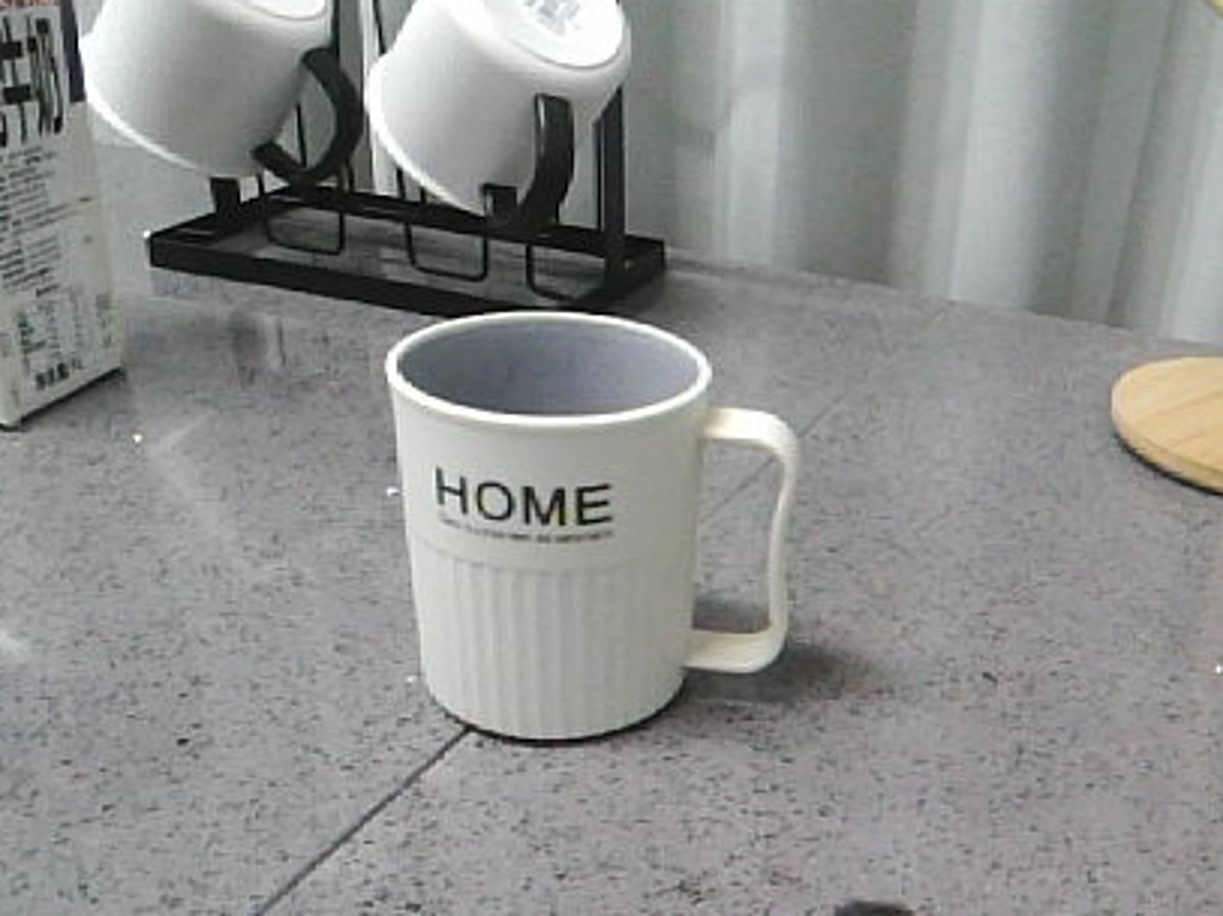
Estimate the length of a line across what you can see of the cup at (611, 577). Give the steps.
Actual size ≈ 11.3 cm
Endpoints: (579, 313), (629, 721)
Apparent size = √((629 − 579)² + (721 − 313)²) = 411 px
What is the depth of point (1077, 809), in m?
0.393
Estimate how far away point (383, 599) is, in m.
0.465
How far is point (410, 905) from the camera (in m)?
0.345
